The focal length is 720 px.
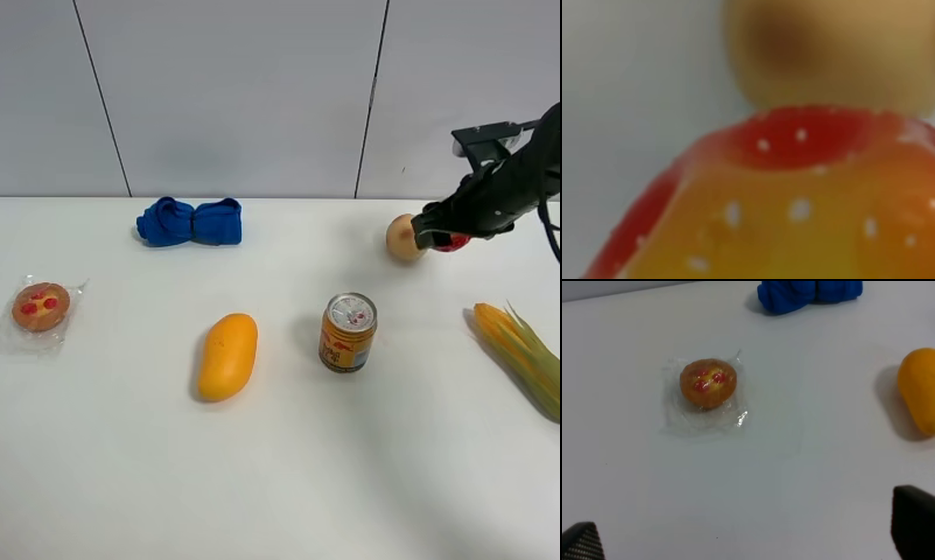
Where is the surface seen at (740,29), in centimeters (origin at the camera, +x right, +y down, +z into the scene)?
(-0.2, -2.6, 17.2)

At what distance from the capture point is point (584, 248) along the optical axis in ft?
0.706

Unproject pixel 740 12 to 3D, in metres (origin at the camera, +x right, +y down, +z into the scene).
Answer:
(-0.002, -0.030, 0.171)

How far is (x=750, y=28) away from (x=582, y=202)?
3.21 inches

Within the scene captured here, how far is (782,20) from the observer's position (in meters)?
0.161

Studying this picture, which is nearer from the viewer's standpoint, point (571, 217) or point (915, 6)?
point (915, 6)

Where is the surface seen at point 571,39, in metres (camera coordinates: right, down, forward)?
(-0.052, -0.030, 0.219)

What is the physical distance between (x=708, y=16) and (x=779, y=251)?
148 millimetres

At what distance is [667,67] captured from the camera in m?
0.215

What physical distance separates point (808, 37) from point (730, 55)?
29 millimetres

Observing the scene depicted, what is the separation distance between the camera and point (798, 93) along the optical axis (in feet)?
0.543

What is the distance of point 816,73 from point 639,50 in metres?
0.074

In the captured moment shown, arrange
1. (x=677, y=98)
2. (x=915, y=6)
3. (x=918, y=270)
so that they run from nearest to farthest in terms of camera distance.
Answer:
(x=918, y=270) < (x=915, y=6) < (x=677, y=98)

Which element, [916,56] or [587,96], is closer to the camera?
[916,56]

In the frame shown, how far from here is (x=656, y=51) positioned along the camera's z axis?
8.50 inches

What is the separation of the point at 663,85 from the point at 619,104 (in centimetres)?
1.4

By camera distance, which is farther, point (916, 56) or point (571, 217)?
point (571, 217)

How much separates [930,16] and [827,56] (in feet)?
0.081

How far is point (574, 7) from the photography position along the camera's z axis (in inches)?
8.61

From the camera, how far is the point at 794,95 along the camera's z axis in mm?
166

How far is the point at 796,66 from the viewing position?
163 mm

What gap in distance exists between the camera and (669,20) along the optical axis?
8.49 inches

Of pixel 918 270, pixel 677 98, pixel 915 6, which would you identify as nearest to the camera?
pixel 918 270
